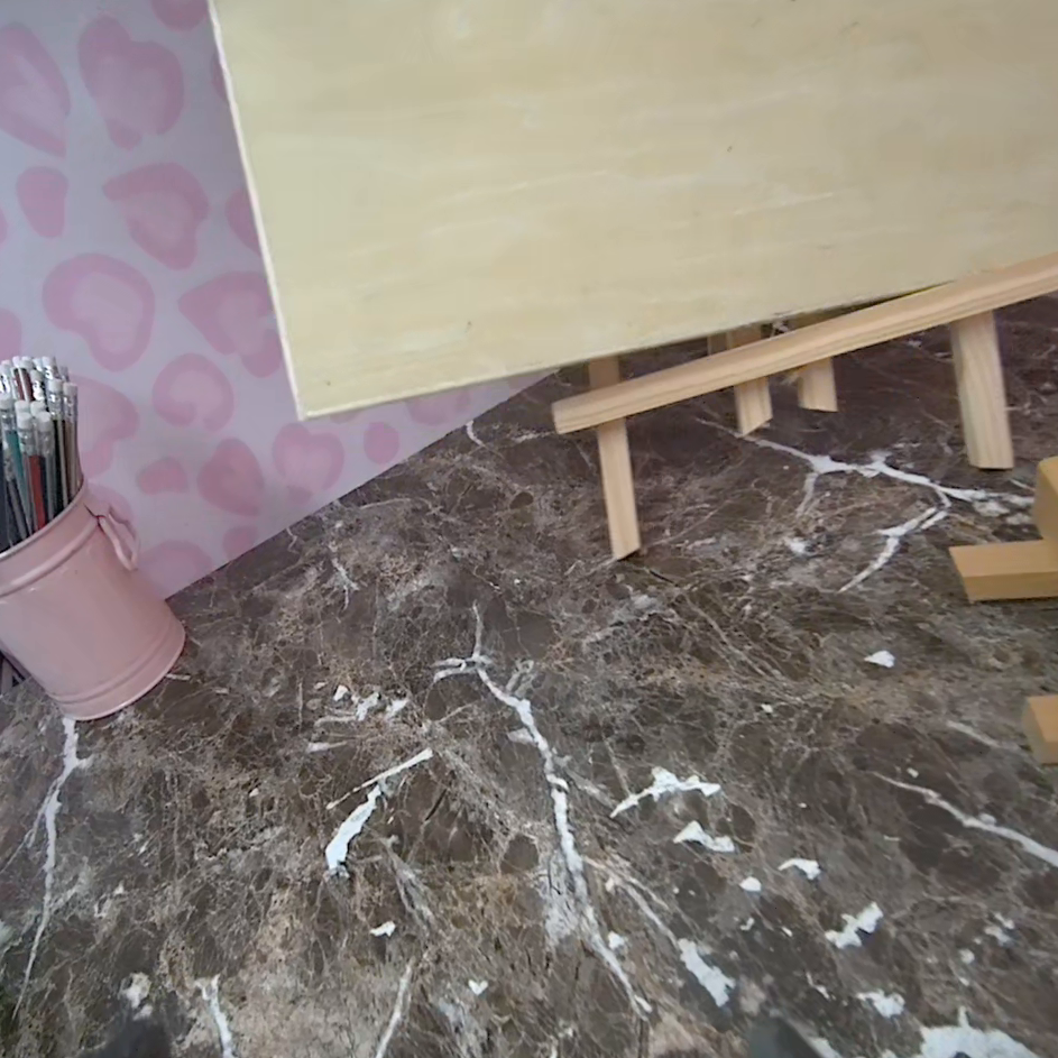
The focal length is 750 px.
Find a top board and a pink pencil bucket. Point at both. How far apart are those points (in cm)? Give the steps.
Top board: pixel (571, 158), depth: about 32.7 cm
Pink pencil bucket: pixel (63, 603), depth: about 42.7 cm
Gap across the image: about 32.4 cm
Depth gap = 42.7 - 32.7 = 10.0 cm
Total distance = sqrt(gap across the image^2 + depth gap^2) = sqrt(32.4^2 + 10.0^2) = 33.9 cm
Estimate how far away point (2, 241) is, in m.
0.491
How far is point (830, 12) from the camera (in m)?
0.318
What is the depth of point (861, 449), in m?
0.419
